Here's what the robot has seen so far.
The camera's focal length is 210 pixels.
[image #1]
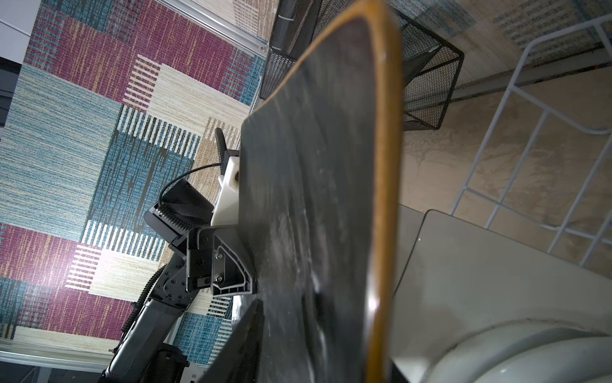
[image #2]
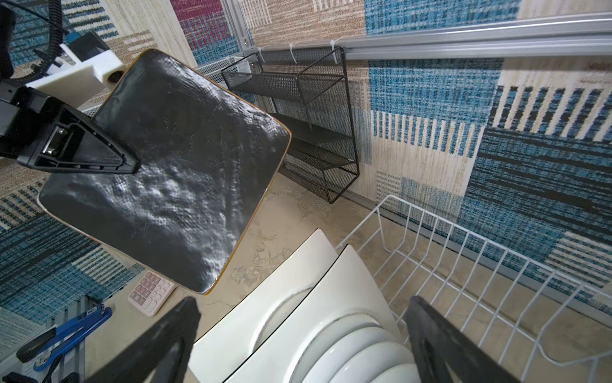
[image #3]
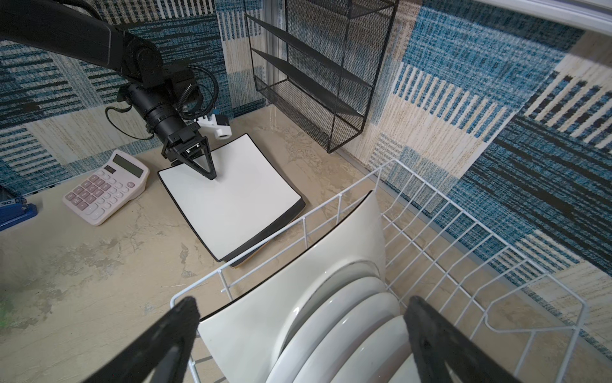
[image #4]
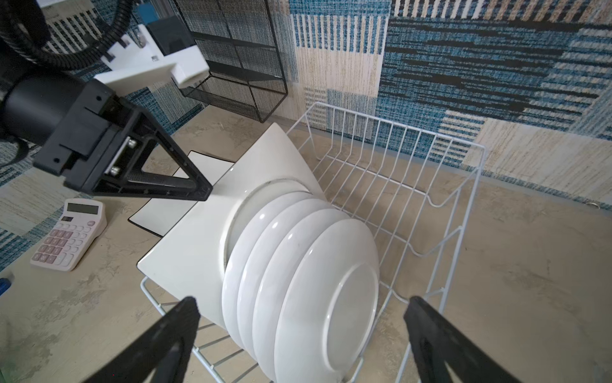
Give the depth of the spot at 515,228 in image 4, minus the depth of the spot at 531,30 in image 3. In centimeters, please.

8.5 centimeters

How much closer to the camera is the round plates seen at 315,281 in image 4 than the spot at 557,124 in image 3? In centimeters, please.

10.6 centimeters

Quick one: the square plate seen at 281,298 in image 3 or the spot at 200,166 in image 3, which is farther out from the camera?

the spot at 200,166 in image 3

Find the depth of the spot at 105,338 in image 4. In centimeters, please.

approx. 36.4 centimeters

